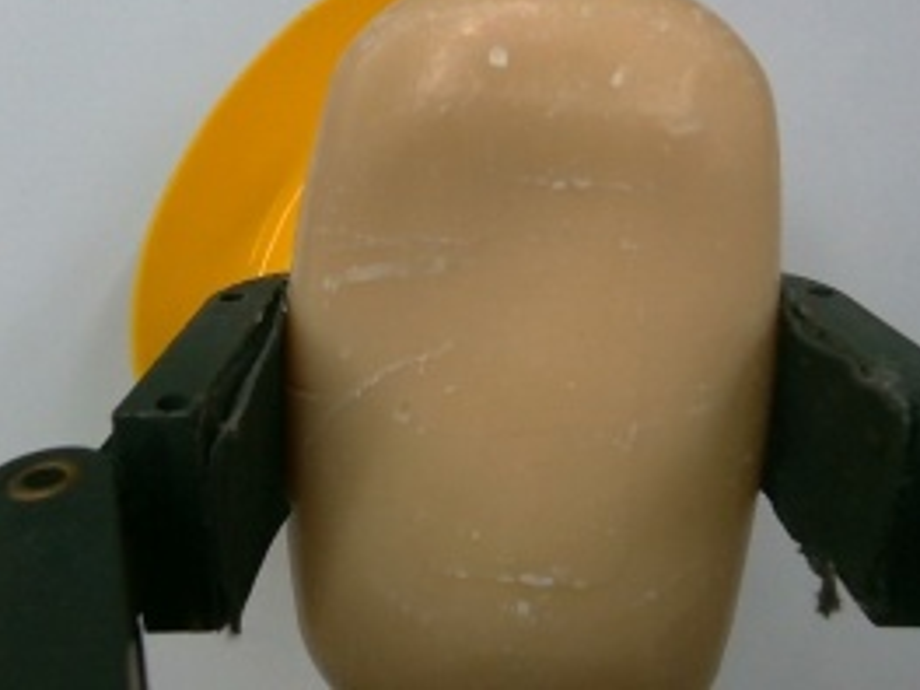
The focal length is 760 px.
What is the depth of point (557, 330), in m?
0.078
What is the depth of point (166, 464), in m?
0.067
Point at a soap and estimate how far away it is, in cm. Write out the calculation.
Location: (533, 267)
Edges: (288, 325), (771, 325)
Size in pixels = 771 − 288 = 483 px
True size ≈ 5.4 cm
Depth = focal length × true size ÷ size in pixels = 760 × 5.4 ÷ 483 = 8.5 cm
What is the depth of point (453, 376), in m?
0.079
